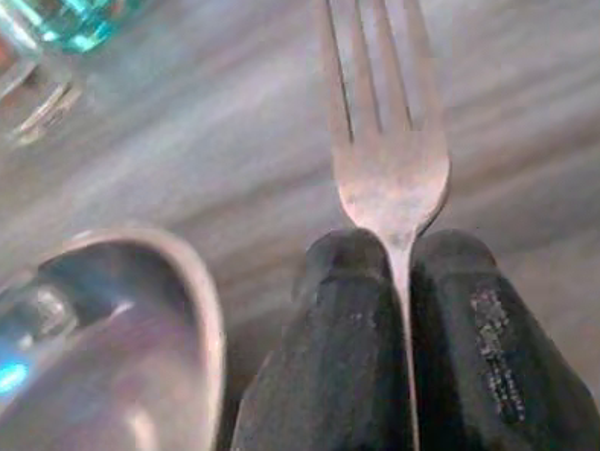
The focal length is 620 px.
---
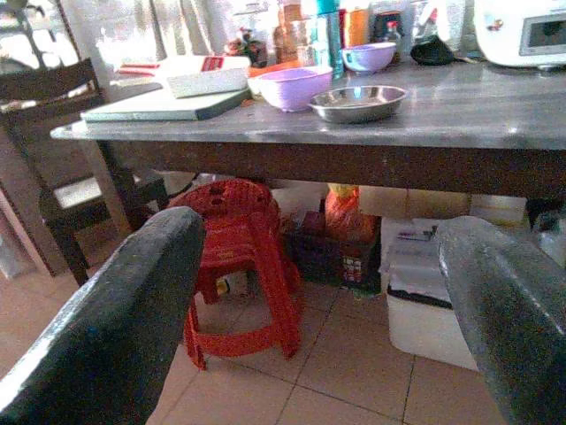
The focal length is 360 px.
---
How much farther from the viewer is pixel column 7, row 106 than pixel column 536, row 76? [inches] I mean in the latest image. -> 24.1 inches.
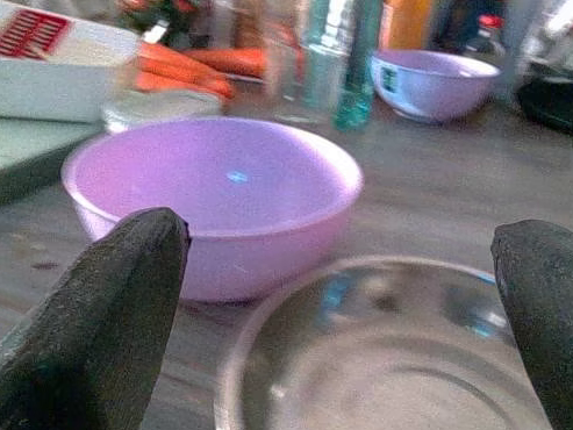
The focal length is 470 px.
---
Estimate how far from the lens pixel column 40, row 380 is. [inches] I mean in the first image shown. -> 7.7 inches.
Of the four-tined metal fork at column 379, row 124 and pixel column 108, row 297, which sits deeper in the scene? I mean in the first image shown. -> Pixel column 108, row 297.
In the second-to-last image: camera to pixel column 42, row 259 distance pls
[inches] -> 58.5 inches.
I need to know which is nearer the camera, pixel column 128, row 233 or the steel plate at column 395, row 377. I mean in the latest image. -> Pixel column 128, row 233.
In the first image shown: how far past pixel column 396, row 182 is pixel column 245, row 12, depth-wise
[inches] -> 7.4 inches.
